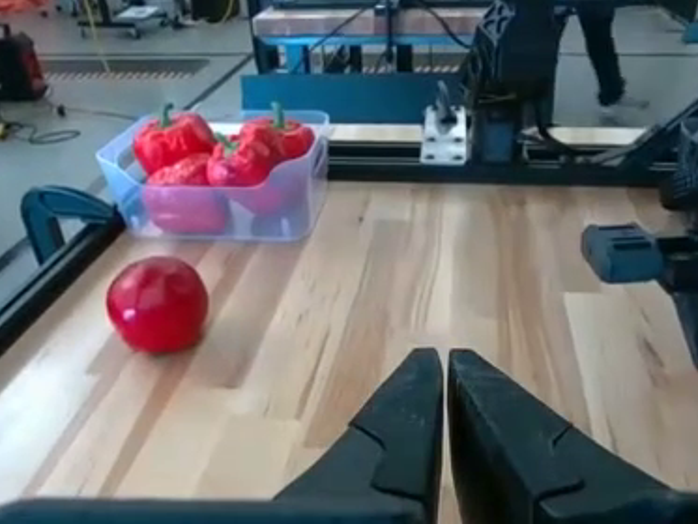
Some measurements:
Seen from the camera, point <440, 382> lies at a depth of 0.09 meters.
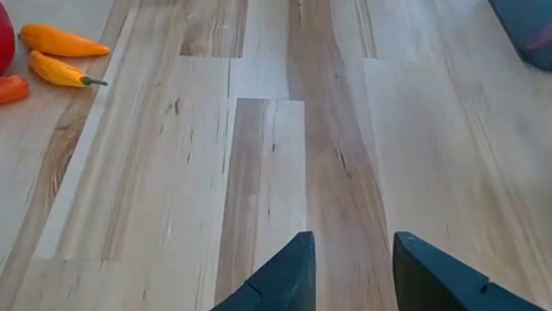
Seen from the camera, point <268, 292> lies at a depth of 0.07 meters.
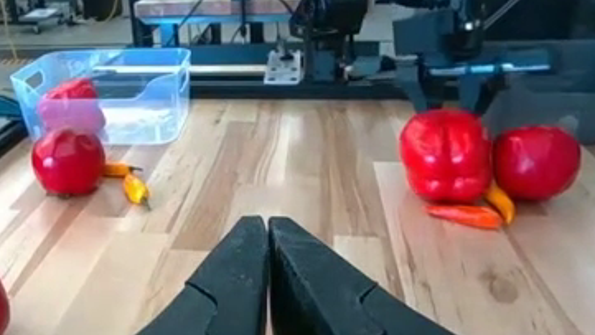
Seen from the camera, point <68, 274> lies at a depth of 0.38 meters.
